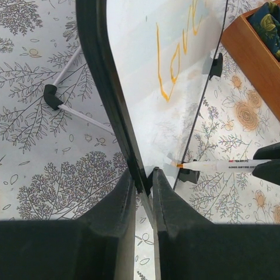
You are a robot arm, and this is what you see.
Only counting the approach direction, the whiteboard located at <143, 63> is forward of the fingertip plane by 0.3 in.
